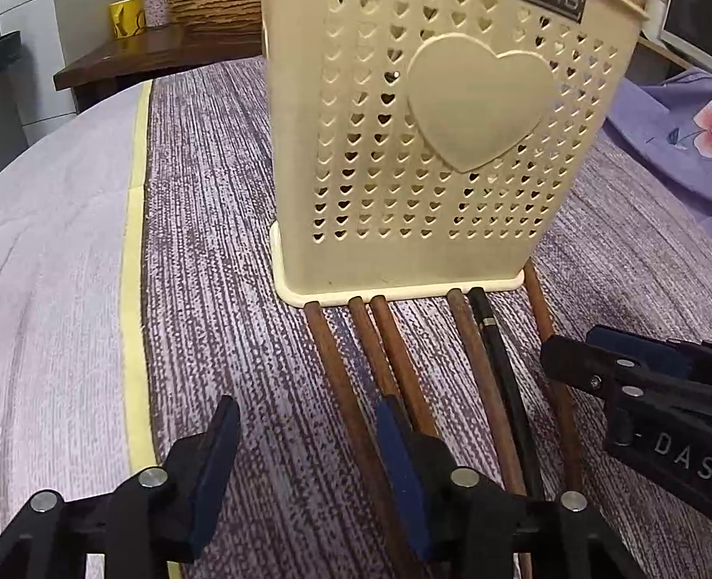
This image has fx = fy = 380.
Operator: Distance of the cream holder @ x=444, y=110 from the lens in centimeters?
Robot: roughly 10.9 cm
Operator: Please tell me the depth of the spot at pixel x=245, y=198 as seen from the camera. Report lengths in centimeters.
Robot: roughly 21.4 cm
Operator: Report the depth value at the black chopstick @ x=500, y=365. Report lengths in centimeters.
Robot: roughly 15.5 cm
Operator: Please identify which of the spot at pixel x=317, y=553 and the spot at pixel x=150, y=56 is nearest the camera.
Robot: the spot at pixel x=317, y=553
Operator: What distance is the spot at pixel x=459, y=194 from the camera at in centimeters?
Robot: roughly 14.0 cm
